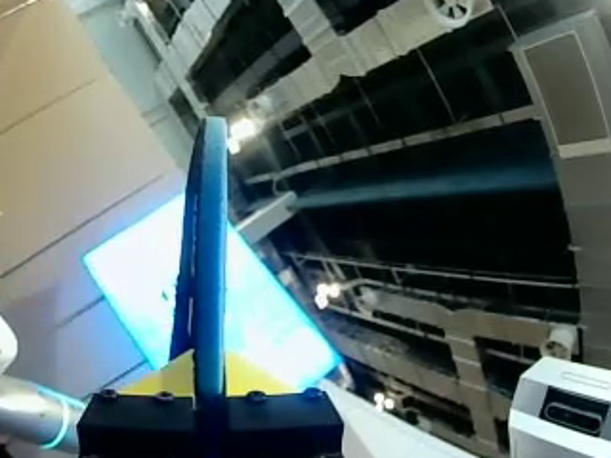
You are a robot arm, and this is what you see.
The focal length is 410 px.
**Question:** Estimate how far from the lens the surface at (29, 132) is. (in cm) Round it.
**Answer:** 185cm

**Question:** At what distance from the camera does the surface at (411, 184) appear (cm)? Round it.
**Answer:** 503cm

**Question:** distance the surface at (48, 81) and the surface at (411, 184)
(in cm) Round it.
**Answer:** 423cm

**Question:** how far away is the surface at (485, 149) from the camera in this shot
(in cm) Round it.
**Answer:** 406cm

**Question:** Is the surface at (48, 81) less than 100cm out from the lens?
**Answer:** no

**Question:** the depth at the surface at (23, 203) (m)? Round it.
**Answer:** 1.79m

